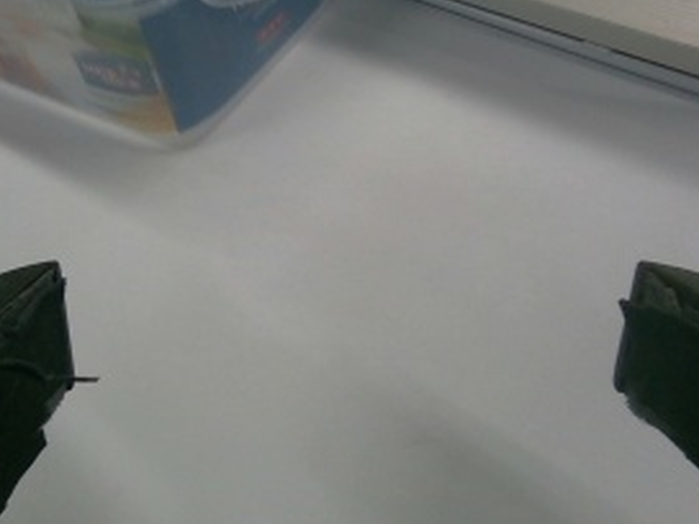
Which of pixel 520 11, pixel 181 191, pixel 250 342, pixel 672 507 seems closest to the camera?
pixel 672 507

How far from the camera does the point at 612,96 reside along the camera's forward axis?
7.94 inches

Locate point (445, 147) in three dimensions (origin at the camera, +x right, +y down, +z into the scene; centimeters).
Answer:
(3.2, -3.9, 19.3)

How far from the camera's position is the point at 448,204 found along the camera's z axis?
0.18m

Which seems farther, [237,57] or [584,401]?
[237,57]

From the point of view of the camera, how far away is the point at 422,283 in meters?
0.16

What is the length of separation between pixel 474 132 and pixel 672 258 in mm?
71

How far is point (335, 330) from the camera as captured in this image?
0.16 meters

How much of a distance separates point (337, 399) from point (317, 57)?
0.14 meters

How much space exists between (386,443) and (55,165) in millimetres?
154

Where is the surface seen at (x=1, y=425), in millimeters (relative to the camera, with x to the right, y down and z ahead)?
(-42, 20, 64)

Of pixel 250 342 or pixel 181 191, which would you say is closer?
pixel 250 342

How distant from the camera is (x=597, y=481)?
0.13 meters

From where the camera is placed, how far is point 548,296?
0.526 ft

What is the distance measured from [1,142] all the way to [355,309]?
0.16 meters

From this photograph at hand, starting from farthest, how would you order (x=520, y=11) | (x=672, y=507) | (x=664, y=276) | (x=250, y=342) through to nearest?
(x=520, y=11), (x=250, y=342), (x=672, y=507), (x=664, y=276)

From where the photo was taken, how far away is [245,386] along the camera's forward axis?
14.9cm

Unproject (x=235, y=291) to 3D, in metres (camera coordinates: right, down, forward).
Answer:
(-0.034, 0.009, 0.165)

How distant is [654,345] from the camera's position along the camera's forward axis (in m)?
0.09

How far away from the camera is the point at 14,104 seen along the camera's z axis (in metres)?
0.22

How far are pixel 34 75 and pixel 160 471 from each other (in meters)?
0.16

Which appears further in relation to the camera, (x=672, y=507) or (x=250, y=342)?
(x=250, y=342)

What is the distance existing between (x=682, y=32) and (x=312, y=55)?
0.423 feet
